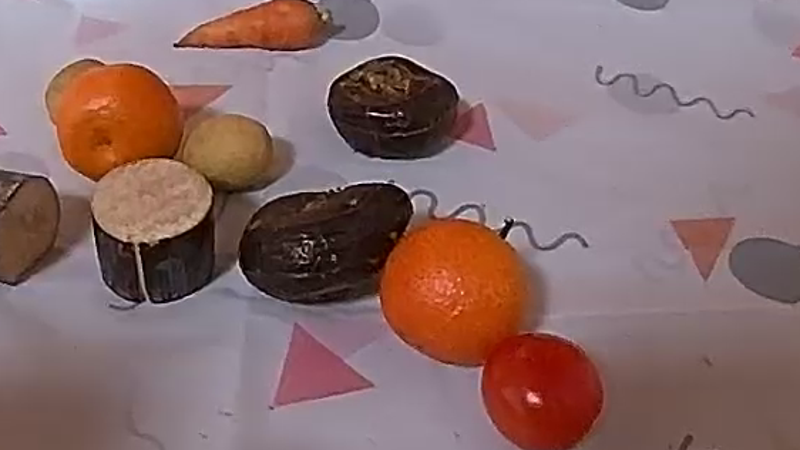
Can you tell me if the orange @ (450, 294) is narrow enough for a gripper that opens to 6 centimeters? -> yes
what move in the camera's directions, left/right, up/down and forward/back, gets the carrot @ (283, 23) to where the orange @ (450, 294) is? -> 4.2 centimeters to the right, 9.3 centimeters down and 13.1 centimeters back
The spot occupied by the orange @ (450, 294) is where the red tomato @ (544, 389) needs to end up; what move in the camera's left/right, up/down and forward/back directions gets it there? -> 2.1 centimeters to the left, 2.2 centimeters up and 1.4 centimeters forward
